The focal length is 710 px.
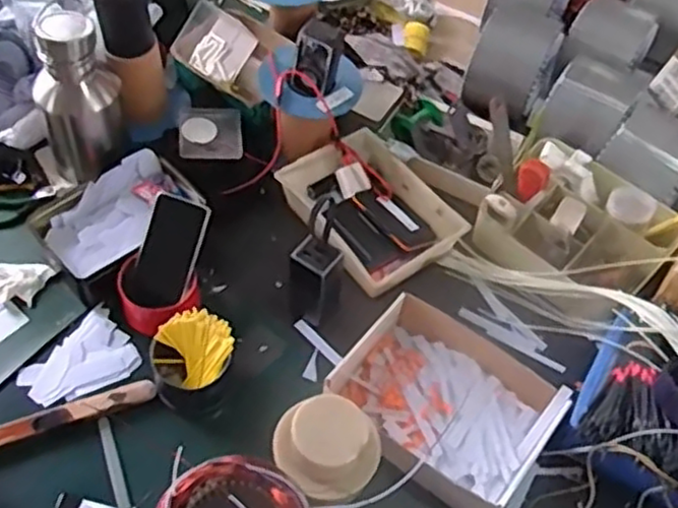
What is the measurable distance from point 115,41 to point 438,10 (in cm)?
62.1

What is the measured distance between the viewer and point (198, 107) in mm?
1159

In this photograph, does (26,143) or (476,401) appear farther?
(26,143)

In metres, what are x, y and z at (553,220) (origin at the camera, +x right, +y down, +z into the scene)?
(0.288, -0.043, 0.989)

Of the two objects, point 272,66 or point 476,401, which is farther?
point 272,66

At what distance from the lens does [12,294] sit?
95.1 cm

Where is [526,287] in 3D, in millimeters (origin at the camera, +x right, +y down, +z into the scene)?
(258, 47, 1009)

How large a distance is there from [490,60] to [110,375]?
735mm

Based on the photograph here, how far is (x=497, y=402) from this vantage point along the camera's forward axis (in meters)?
0.89

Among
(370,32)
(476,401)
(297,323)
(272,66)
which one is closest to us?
(476,401)

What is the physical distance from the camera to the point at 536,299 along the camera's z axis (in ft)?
3.29

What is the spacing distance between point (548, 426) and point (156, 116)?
0.75m

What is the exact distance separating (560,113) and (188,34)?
59.7 cm

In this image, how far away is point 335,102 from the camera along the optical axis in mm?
1043

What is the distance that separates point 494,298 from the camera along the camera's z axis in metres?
1.02

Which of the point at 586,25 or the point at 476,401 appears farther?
the point at 586,25

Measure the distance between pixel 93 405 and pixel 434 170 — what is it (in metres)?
0.58

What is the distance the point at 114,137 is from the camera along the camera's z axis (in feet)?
3.46

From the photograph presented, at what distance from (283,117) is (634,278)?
53.6cm

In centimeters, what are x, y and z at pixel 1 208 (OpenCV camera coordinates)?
(-51.6, -6.9, 105.8)

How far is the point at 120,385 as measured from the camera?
34.89 inches

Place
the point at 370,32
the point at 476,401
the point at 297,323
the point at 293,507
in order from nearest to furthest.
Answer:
1. the point at 293,507
2. the point at 476,401
3. the point at 297,323
4. the point at 370,32

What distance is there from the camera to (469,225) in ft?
3.39
